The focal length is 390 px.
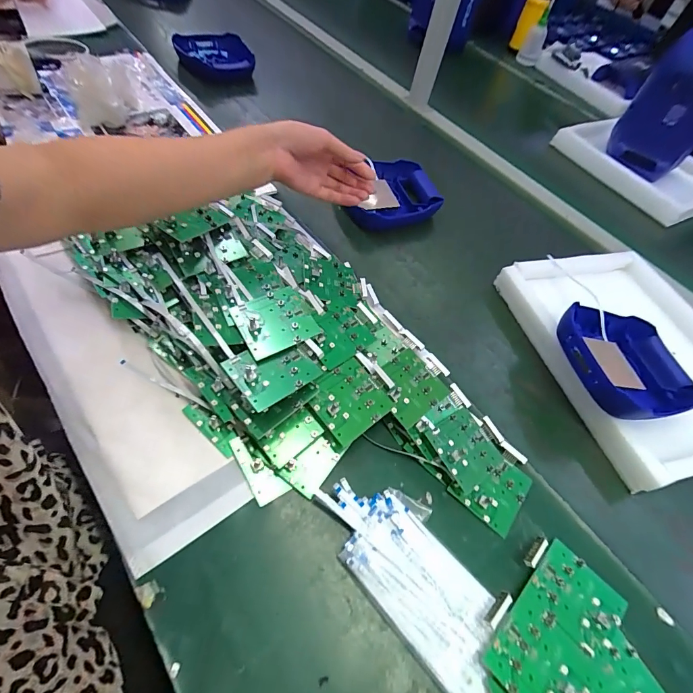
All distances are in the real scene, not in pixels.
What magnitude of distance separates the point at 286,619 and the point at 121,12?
5.612 feet

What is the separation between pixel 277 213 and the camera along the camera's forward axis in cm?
62.6

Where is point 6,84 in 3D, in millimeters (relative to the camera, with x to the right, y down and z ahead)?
(-633, -487, 719)

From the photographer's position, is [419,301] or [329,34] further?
[329,34]

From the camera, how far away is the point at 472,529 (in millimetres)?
410

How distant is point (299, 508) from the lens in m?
0.389

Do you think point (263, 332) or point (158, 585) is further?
point (263, 332)

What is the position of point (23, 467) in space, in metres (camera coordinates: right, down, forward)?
(-0.263, 0.098, 0.314)

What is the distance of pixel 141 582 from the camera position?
1.091 feet

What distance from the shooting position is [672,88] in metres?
0.804

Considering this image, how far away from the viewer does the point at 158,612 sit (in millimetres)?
323

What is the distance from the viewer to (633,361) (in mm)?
530

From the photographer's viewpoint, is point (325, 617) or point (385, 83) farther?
point (385, 83)

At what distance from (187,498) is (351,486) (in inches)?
6.41

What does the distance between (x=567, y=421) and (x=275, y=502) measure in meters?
0.403

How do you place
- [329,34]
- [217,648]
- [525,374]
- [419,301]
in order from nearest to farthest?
[217,648]
[525,374]
[419,301]
[329,34]

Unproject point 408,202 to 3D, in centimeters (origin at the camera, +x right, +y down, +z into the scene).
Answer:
(11.7, -27.1, 72.5)

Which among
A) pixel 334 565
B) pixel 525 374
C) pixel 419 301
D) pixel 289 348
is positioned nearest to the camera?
pixel 334 565

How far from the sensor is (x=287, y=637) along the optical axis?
1.086 feet

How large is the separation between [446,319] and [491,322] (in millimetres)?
73

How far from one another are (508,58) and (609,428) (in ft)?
5.114

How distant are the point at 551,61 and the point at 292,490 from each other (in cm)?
161.3

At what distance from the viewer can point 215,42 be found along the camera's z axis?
43.21 inches
